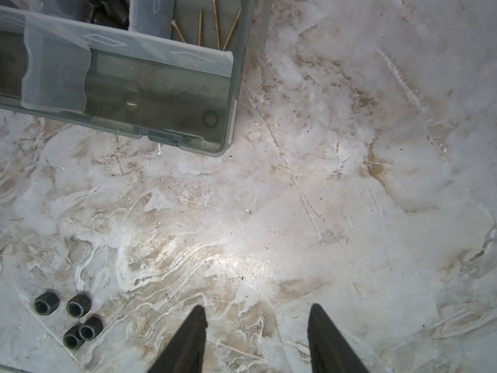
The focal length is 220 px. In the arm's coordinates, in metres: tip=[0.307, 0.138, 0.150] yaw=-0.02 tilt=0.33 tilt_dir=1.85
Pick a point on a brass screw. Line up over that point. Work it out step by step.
Brass screw: pixel (175, 25)
Going straight down, the gripper lands at: (267, 223)
Gap right in the image: about -0.084 m
Gap up in the image: about 0.173 m
Image right, in the arm's axes = (cos(yaw), sin(yaw)) = (cos(-0.02), sin(-0.02)) = (1.000, -0.020)
Image up, in the arm's axes = (-sin(yaw), cos(yaw)) = (0.020, 1.000)
Move = gap right * image right + gap up * image up = -0.084 * (1.000, -0.020) + 0.173 * (0.020, 1.000) = (-0.081, 0.175) m
Target = tip + move = (0.307, 0.138) + (-0.081, 0.175) = (0.226, 0.313) m
Distance to move = sqrt((-0.081)^2 + 0.175^2) = 0.193 m
Lined up already (within 0.02 m)? 0.193 >= 0.02, so no
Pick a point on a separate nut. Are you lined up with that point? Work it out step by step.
Separate nut: pixel (47, 302)
Going straight down, the gripper lands at: (267, 223)
Gap right in the image: about -0.254 m
Gap up in the image: about -0.092 m
Image right, in the arm's axes = (cos(yaw), sin(yaw)) = (cos(-0.02), sin(-0.02)) = (1.000, -0.020)
Image up, in the arm's axes = (-sin(yaw), cos(yaw)) = (0.020, 1.000)
Move = gap right * image right + gap up * image up = -0.254 * (1.000, -0.020) + (-0.092) * (0.020, 1.000) = (-0.256, -0.087) m
Target = tip + move = (0.307, 0.138) + (-0.256, -0.087) = (0.051, 0.051) m
Distance to move = sqrt((-0.256)^2 + (-0.087)^2) = 0.270 m
Lined up (within 0.02 m)? 0.270 >= 0.02, so no
